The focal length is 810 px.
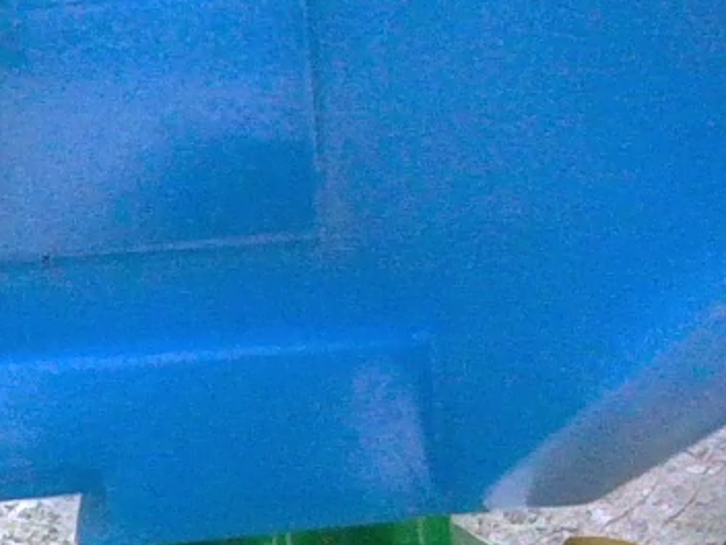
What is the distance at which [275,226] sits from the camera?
0.366 feet

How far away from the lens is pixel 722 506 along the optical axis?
13.2cm

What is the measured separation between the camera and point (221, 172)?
0.110 meters

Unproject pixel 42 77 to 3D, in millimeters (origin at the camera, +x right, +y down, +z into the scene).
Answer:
(-43, -26, 105)

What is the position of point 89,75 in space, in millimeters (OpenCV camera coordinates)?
(-37, -27, 106)

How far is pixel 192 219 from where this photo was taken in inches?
4.35

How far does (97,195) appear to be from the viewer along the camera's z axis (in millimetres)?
107

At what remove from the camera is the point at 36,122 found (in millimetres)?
105

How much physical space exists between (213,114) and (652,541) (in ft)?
0.306

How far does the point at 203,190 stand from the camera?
110mm

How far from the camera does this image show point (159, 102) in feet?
0.355

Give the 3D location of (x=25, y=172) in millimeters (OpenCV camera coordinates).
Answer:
(-46, -14, 105)

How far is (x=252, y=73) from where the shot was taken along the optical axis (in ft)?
0.362
